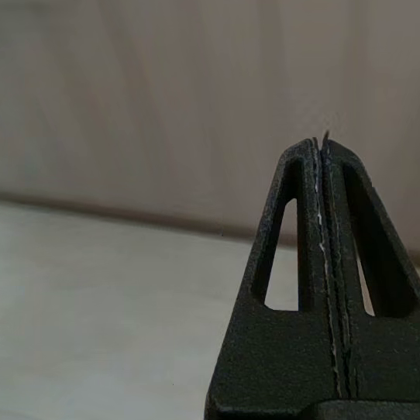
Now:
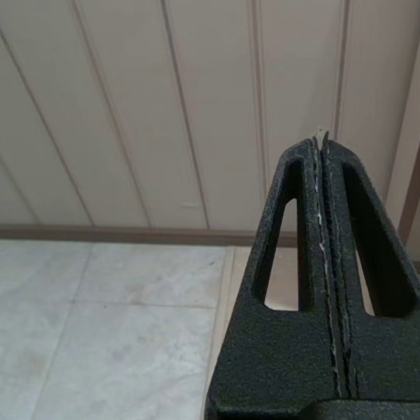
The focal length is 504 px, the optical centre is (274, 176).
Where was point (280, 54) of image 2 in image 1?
[380, 68]
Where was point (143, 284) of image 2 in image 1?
[223, 280]
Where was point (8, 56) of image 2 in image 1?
[123, 53]
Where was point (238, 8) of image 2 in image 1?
[343, 20]
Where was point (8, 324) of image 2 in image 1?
[97, 300]
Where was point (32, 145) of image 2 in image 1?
[135, 137]
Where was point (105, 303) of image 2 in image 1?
[186, 293]
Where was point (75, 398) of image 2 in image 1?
[151, 379]
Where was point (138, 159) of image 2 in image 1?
[230, 159]
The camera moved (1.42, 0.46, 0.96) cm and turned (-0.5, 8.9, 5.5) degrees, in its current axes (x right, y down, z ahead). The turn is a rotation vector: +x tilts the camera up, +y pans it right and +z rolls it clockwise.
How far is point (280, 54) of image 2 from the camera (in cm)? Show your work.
Same point in image 1: (380, 68)
Lens distortion: small
With the camera's turn undone = (380, 68) rotated by (0.5, -8.9, -5.5) degrees = (290, 60)
Shift in x = 290 − 280 = 10 px
Pixels from centre = 290 − 274 = 16 px
Depth = (focal length × move right − pixels from centre × move ahead) / shift = (504 × 1.42 − 16 × 0.96) / 10 = (715.68 − 15.36) / 10 = 700.32 / 10 = 70.0 cm
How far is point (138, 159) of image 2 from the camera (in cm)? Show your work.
Same point in image 1: (230, 159)
Lens distortion: small
With the camera's turn undone = (230, 159) rotated by (0.5, -8.9, -5.5) degrees = (148, 162)
Shift in x = 148 − 138 = 10 px
Pixels from centre = 148 − 274 = -126 px
Depth = (focal length × move right − pixels from centre × move ahead) / shift = (504 × 1.42 − (-126) × 0.96) / 10 = (715.68 − (-120.96)) / 10 = 836.64 / 10 = 83.7 cm
